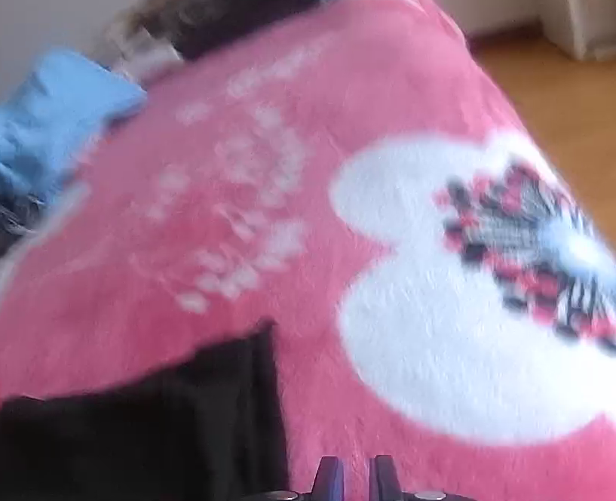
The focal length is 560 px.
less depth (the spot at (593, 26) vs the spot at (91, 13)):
the spot at (593, 26)
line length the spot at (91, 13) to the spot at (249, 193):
144.7 cm
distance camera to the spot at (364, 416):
18.9 cm
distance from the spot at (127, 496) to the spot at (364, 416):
9.7 cm
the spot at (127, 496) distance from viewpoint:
19.3 cm
